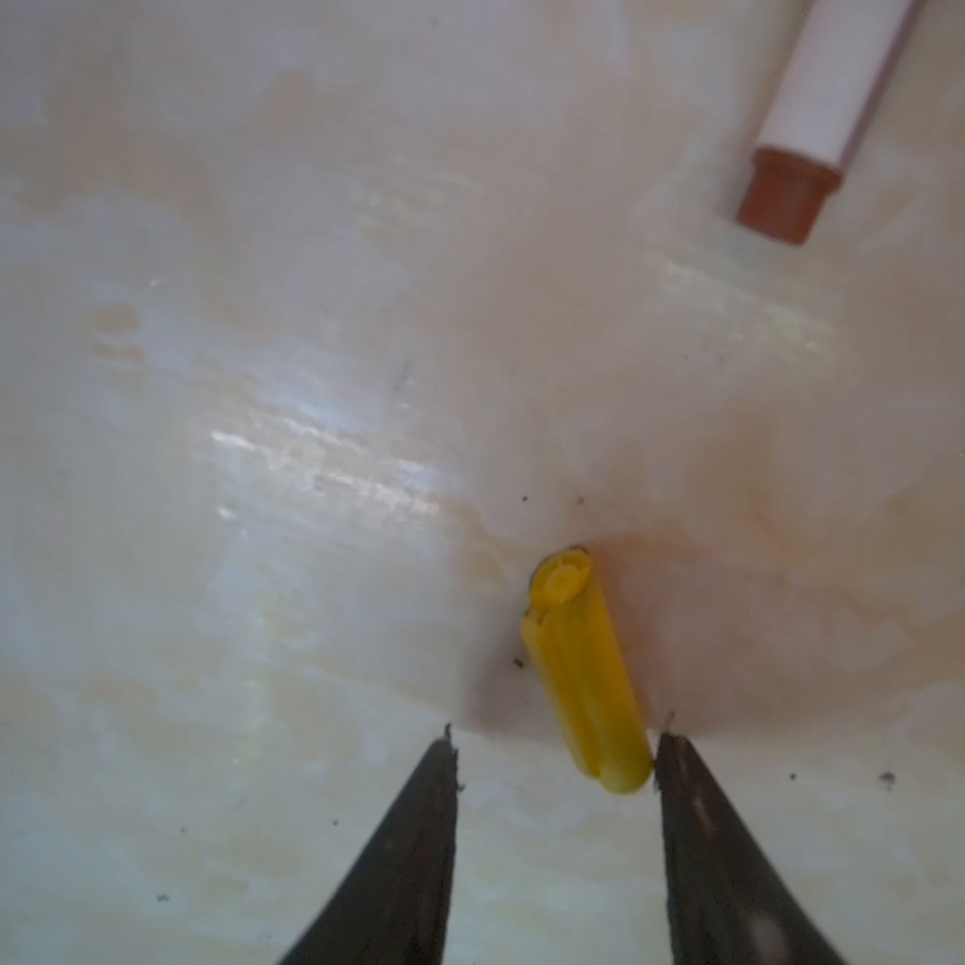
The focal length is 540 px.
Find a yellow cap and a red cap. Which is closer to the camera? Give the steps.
Yellow cap: at (567, 628), depth ≈ 8.6 cm
Red cap: at (792, 186), depth ≈ 6.2 cm
Comparison: 6.2 < 8.6
Closer to the camera: red cap
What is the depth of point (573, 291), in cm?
7.4
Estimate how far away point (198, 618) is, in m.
0.098
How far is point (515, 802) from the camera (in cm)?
11.3
